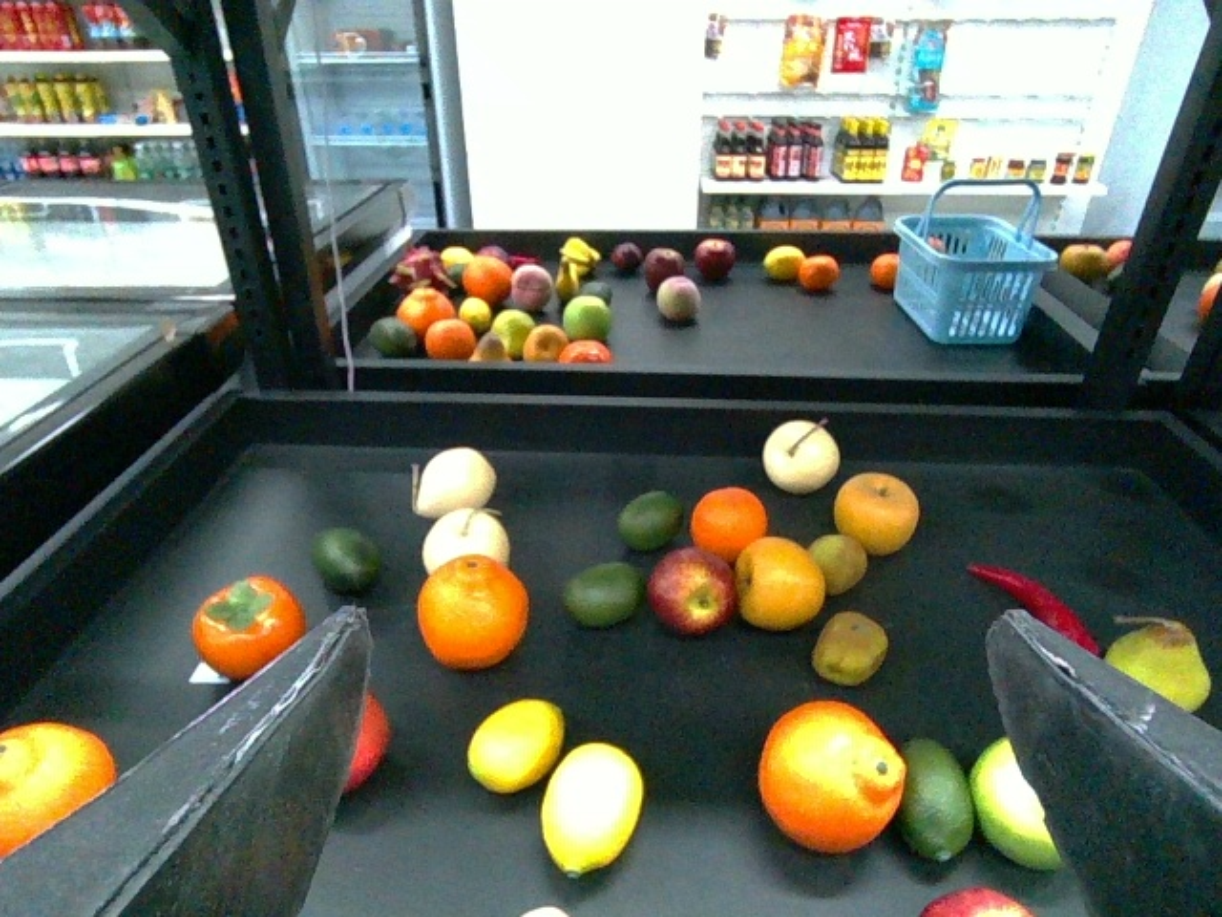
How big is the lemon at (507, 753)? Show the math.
Actual span ≈ 7.8 cm
Endpoints: (480, 781), (556, 706)
Apparent span = √((556 - 480)² + (781 - 706)²) = 107 px
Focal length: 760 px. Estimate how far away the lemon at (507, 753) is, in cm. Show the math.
Depth = focal length · actual span / apparent span = 760 · 7.8 / 107 = 55.4 cm
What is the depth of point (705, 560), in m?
0.703
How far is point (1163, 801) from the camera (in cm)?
7.2
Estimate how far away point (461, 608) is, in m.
0.640
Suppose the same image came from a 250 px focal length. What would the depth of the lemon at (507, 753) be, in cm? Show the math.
Depth = focal length · actual span / apparent span = 250 · 7.8 / 107 = 18.2 cm
